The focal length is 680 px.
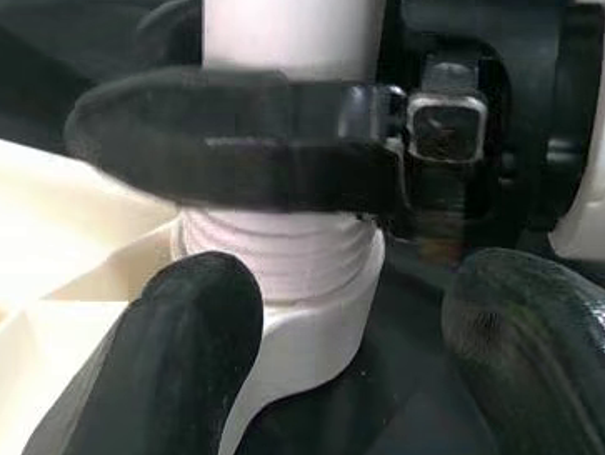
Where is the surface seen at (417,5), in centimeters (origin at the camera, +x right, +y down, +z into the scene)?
(1.9, -3.7, 11.5)

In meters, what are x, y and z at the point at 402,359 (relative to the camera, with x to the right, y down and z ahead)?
(0.032, 0.042, 0.216)

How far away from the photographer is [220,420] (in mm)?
78

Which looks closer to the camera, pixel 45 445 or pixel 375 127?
pixel 45 445

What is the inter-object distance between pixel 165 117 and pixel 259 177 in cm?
1.9

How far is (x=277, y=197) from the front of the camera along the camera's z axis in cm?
11.6

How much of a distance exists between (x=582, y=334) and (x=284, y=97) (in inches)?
2.38

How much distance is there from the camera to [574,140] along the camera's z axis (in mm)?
111

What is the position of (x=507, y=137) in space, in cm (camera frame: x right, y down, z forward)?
(3.4, -1.5, 11.4)

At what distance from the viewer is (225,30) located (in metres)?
0.125

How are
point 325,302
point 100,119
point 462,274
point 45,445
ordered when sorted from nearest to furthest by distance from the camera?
point 45,445 < point 462,274 < point 100,119 < point 325,302

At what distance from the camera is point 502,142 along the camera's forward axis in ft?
0.374

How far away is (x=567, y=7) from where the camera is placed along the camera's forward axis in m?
0.111

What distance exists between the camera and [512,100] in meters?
0.112

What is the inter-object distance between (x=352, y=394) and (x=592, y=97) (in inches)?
4.86

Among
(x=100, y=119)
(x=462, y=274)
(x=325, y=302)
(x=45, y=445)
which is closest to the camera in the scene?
(x=45, y=445)

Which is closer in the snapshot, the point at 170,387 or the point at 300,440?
the point at 170,387

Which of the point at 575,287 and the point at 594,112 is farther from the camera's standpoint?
the point at 594,112

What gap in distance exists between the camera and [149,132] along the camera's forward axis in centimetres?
11.9

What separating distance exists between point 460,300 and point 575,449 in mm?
31

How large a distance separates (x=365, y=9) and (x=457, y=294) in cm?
5.7

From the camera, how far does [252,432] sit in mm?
192

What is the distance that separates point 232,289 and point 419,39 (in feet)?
0.191
